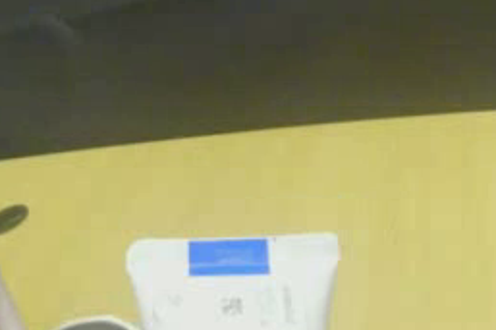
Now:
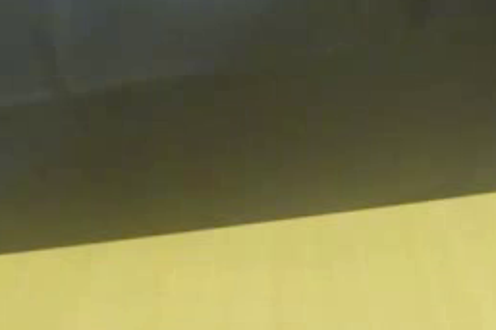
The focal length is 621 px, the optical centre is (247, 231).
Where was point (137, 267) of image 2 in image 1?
[368, 156]
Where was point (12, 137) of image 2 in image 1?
[228, 19]
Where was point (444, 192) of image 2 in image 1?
out of view
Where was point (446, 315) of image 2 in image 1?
out of view
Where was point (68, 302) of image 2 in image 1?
[296, 189]
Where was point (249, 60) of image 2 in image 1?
out of view
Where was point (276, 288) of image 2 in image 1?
out of view
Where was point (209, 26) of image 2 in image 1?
out of view
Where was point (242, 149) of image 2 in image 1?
[479, 40]
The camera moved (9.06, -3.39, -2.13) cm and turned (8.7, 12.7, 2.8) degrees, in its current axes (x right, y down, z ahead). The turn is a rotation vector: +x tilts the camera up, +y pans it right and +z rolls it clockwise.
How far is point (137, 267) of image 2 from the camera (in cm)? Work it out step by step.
In image 1: (368, 156)
Lens distortion: too large to triangulate
Depth by eye ~ 60.6 cm
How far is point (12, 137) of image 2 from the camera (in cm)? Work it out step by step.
In image 1: (228, 19)
Lens distortion: too large to triangulate
Depth by eye ~ 64.3 cm
